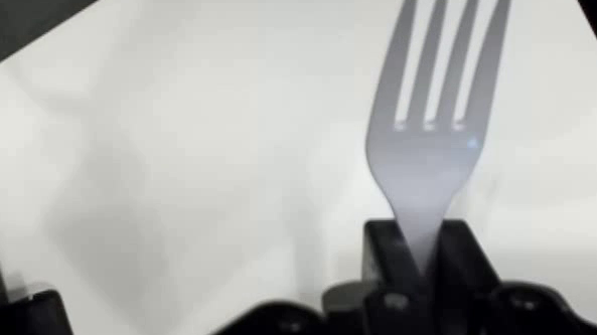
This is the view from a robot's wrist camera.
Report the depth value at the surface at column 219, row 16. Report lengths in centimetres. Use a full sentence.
Relative to the camera, the surface at column 219, row 16 sits at a depth of 34.2 centimetres.
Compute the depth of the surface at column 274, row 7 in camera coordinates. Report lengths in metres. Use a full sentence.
Looking through the camera, the surface at column 274, row 7 is about 0.342 metres away.
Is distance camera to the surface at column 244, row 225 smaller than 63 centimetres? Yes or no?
Yes.
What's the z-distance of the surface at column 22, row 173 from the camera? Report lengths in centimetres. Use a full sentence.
From the viewpoint of this photo, the surface at column 22, row 173 is 33.8 centimetres away.
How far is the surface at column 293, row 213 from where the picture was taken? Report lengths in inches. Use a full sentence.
The distance from the camera to the surface at column 293, row 213 is 13.2 inches.
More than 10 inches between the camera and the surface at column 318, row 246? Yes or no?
Yes.
